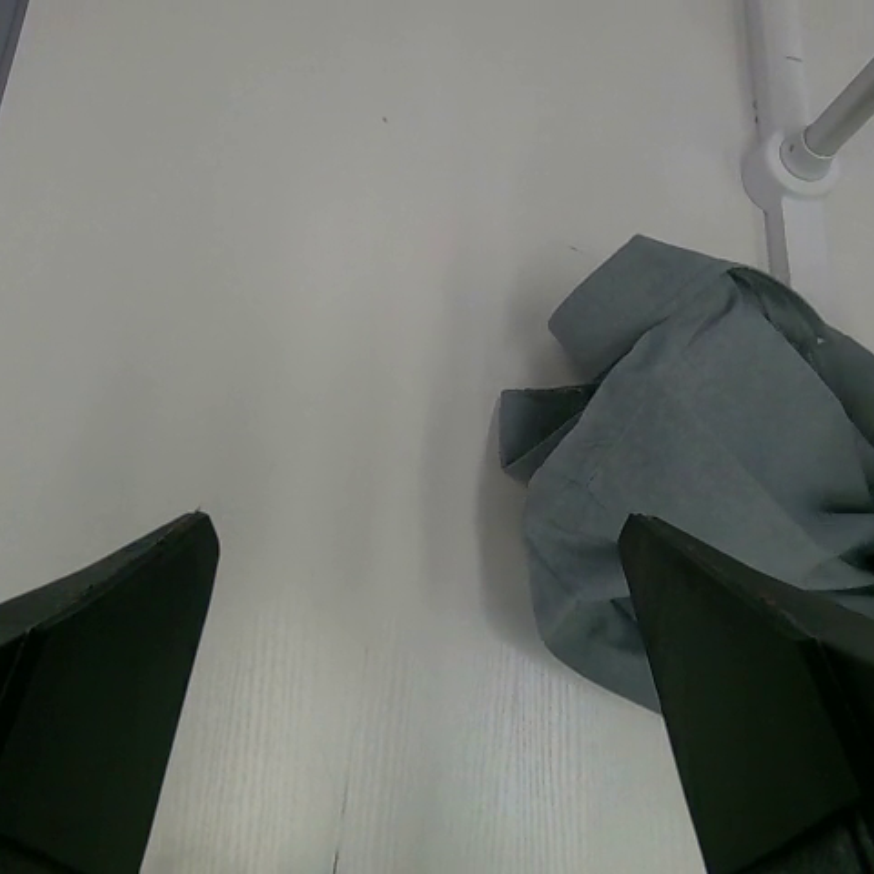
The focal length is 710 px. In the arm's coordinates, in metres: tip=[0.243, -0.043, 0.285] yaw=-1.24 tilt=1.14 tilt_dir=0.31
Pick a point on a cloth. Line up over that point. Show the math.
Cloth: pixel (729, 417)
Going straight down, the gripper lands at: (398, 602)
Gap right in the picture ≈ 0.168 m
Gap up in the picture ≈ 0.091 m
Picture right, in the arm's axes = (cos(yaw), sin(yaw)) = (cos(-1.24), sin(-1.24)) = (0.325, -0.946)
Picture up, in the arm's axes = (-sin(yaw), cos(yaw)) = (0.946, 0.325)
Move = gap right * picture right + gap up * picture up = 0.168 * (0.325, -0.946) + 0.091 * (0.946, 0.325) = (0.141, -0.129) m
Goal = tip + move = (0.243, -0.043) + (0.141, -0.129) = (0.384, -0.172) m
Length of the move = sqrt(0.141^2 + (-0.129)^2) = 0.191 m
Lined up before the move (within 0.02 m)? 0.191 >= 0.02, so no
